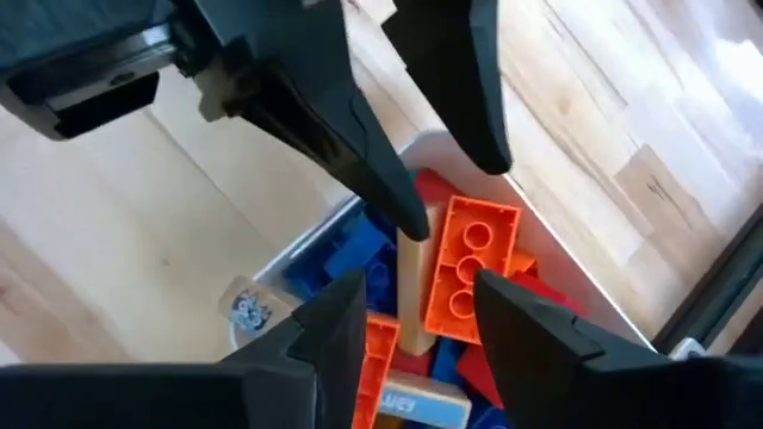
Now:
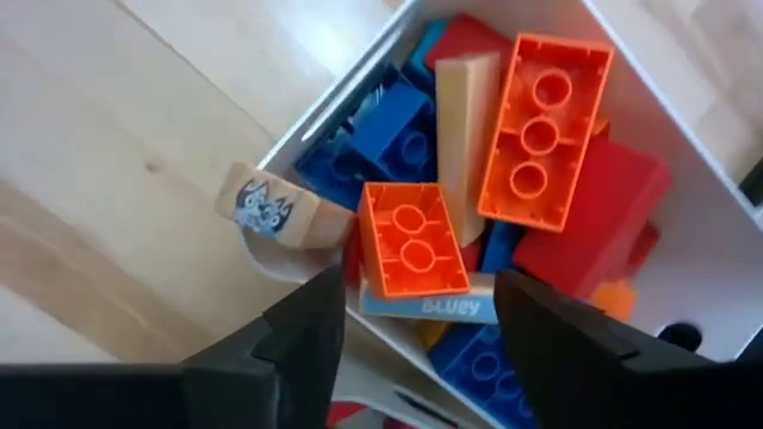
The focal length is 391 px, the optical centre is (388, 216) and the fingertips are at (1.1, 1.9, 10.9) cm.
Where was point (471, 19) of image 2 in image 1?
[433, 173]
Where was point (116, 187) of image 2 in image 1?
[130, 276]
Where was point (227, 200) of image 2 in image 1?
[226, 303]
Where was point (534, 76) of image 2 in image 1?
[465, 225]
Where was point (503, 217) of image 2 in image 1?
[445, 333]
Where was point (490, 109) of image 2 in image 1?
[436, 247]
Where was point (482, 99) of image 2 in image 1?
[431, 239]
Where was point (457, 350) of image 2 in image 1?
out of view
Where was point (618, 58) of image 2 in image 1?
[527, 216]
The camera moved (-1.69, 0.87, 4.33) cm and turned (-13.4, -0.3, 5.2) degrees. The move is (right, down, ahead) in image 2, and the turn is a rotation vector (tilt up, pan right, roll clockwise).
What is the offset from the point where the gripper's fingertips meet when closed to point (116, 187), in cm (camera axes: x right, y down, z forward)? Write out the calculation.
In image 1: (130, 276)
Lens distortion: small
With the camera's turn undone = (130, 276) rotated by (13.4, 0.3, -5.2) degrees = (139, 207)
Disparity in x = 139 - 116 = 23 px
Pixels from centre = 139 - 388 = -249 px
Depth = (focal length * move right - pixels from centre * move ahead) / disparity = (391 * (-1.69) - (-249) * 4.33) / 23 = (-660.79 - (-1078.17)) / 23 = 417.38 / 23 = 18.1 cm
Right of the camera = (x - centre x) * depth / focal length = (116 - 388) * 18.1 / 391 = -12.6 cm
Down from the camera = (y - centre y) * depth / focal length = (187 - 216) * 18.1 / 391 = -1.3 cm
From the fingertips = (right, down, depth) - fingertips = (-12.6, -1.3, 18.1) - (1.1, 1.9, 10.9) = (-13.7, -3.2, 7.2) cm
Would closing now pinch that exact spot? no
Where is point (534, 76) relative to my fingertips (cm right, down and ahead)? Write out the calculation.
In image 1: (465, 225)
Lens distortion: small
With the camera's turn undone = (465, 225) rotated by (13.4, 0.3, -5.2) degrees = (465, 125)
Disparity in x = 465 - 534 = -69 px
Pixels from centre = 465 - 388 = 77 px
Depth = (focal length * move right - pixels from centre * move ahead) / disparity = (391 * (-1.69) - 77 * 4.33) / (-69) = (-660.79 - 333.41) / (-69) = -994.2 / (-69) = 14.4 cm
Right of the camera = (x - centre x) * depth / focal length = (534 - 388) * 14.4 / 391 = 5.4 cm
Down from the camera = (y - centre y) * depth / focal length = (76 - 216) * 14.4 / 391 = -5.2 cm
From the fingertips = (right, down, depth) - fingertips = (5.4, -5.2, 14.4) - (1.1, 1.9, 10.9) = (4.3, -7.1, 3.5) cm
Would closing now pinch that exact spot? no
